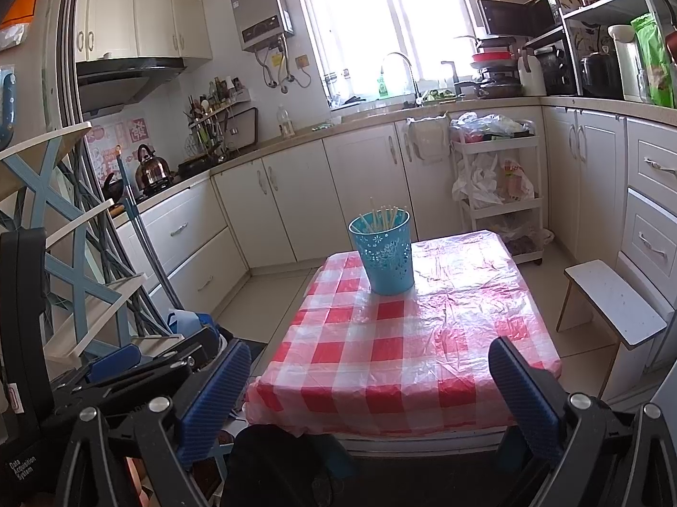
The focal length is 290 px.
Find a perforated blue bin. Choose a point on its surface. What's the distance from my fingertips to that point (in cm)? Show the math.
Where the fingertips would meet: at (372, 340), depth: about 12.9 cm
Perforated blue bin: at (385, 252), depth: about 59.1 cm
Ahead = object depth - fingertip depth = 59.1 - 12.9 = 46.2 cm
Right of the fingertips: about 3.0 cm
Down from the fingertips: about -5.2 cm
Distance = sqrt(ahead^2 + right^2 + down^2) = sqrt(46.2^2 + 3.0^2 + (-5.2)^2) = 46.6 cm
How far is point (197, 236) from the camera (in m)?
1.43
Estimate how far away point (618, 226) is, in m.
0.72
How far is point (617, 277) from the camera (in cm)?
68.2
